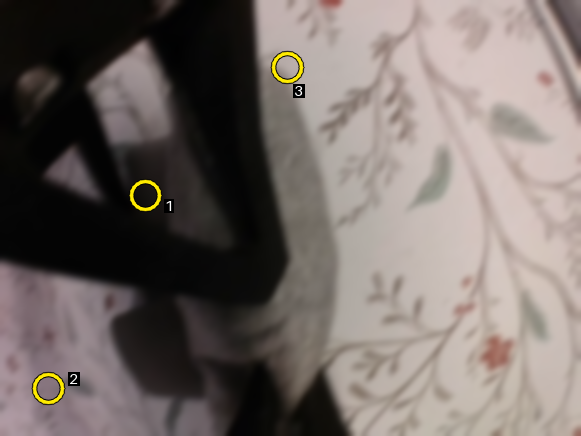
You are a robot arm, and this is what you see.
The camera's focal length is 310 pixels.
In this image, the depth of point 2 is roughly 0.144 metres.
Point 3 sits 0.119 metres from the camera.
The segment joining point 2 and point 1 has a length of 0.167 metres.
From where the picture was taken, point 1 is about 0.120 metres away.
